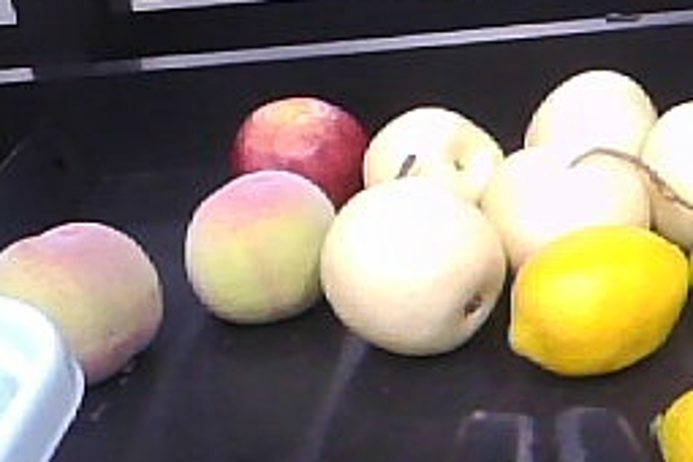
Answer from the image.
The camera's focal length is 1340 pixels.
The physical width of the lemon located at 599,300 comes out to 7.8 cm.
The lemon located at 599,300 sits 58.7 cm from the camera.
